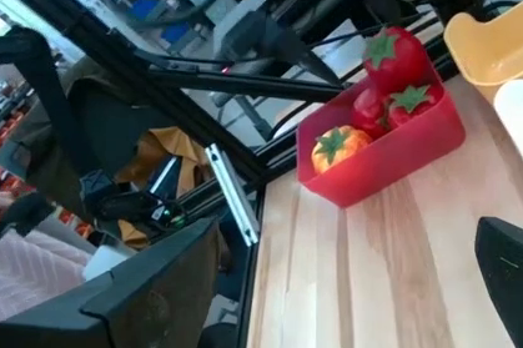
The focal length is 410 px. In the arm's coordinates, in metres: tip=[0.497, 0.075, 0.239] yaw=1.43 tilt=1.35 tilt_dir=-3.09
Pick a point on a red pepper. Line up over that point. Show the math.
Red pepper: at (412, 102)
Spot straight below the gripper: below the picture
Error right in the picture ≈ -0.002 m
Error up in the picture ≈ 0.297 m
Picture right, in the arm's axes = (cos(yaw), sin(yaw)) = (cos(1.43), sin(1.43)) = (0.140, 0.990)
Picture up, in the arm's axes = (-sin(yaw), cos(yaw)) = (-0.990, 0.140)
Move = error right * picture right + error up * picture up = -0.002 * (0.140, 0.990) + 0.297 * (-0.990, 0.140) = (-0.294, 0.040) m
Target = tip + move = (0.497, 0.075) + (-0.294, 0.040) = (0.203, 0.115) m
Distance to move = sqrt((-0.294)^2 + 0.040^2) = 0.297 m
Lined up to begin with (within 0.02 m)? 0.297 >= 0.02, so no
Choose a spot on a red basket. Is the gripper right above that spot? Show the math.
Red basket: at (428, 136)
Spot straight below the gripper: below the picture
Error right in the picture ≈ -0.005 m
Error up in the picture ≈ 0.274 m
Picture right, in the arm's axes = (cos(yaw), sin(yaw)) = (cos(1.43), sin(1.43)) = (0.140, 0.990)
Picture up, in the arm's axes = (-sin(yaw), cos(yaw)) = (-0.990, 0.140)
Move = error right * picture right + error up * picture up = -0.005 * (0.140, 0.990) + 0.274 * (-0.990, 0.140) = (-0.272, 0.033) m
Target = tip + move = (0.497, 0.075) + (-0.272, 0.033) = (0.225, 0.108) m
Distance to move = sqrt((-0.272)^2 + 0.033^2) = 0.274 m
Lined up (within 0.02 m)? 0.274 >= 0.02, so no
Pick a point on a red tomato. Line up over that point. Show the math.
Red tomato: at (368, 115)
Spot straight below the gripper: below the picture
Error right in the picture ≈ -0.053 m
Error up in the picture ≈ 0.330 m
Picture right, in the arm's axes = (cos(yaw), sin(yaw)) = (cos(1.43), sin(1.43)) = (0.140, 0.990)
Picture up, in the arm's axes = (-sin(yaw), cos(yaw)) = (-0.990, 0.140)
Move = error right * picture right + error up * picture up = -0.053 * (0.140, 0.990) + 0.330 * (-0.990, 0.140) = (-0.334, -0.006) m
Target = tip + move = (0.497, 0.075) + (-0.334, -0.006) = (0.163, 0.069) m
Distance to move = sqrt((-0.334)^2 + (-0.006)^2) = 0.334 m
Lined up to begin with (within 0.02 m)? 0.334 >= 0.02, so no
